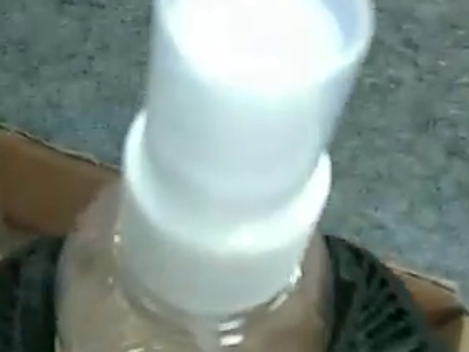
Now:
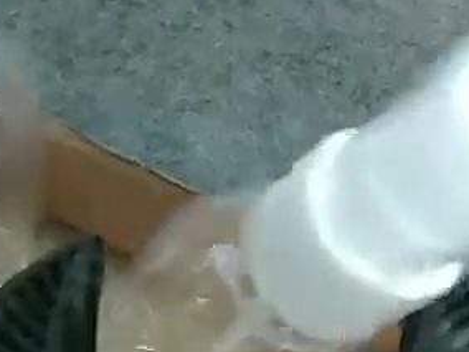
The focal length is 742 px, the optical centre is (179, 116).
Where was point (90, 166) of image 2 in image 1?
[50, 169]
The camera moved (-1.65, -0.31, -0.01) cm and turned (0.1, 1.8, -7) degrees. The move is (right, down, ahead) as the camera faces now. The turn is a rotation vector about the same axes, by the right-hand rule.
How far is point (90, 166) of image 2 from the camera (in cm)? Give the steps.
In image 1: (50, 169)
Lens distortion: small
With the camera's turn undone = (50, 169) rotated by (-0.1, -1.8, 7) degrees = (20, 153)
Parallax in x = 20 − 90 = -70 px
Pixels from centre = 20 − 179 = -159 px
Depth = (focal length × move right − pixels from centre × move ahead) ÷ parallax = (742 × (-1.65) − (-159) × (-0.01)) ÷ (-70) = (-1224.3 − 1.59) ÷ (-70) = -1225.89 ÷ (-70) = 17.5 cm
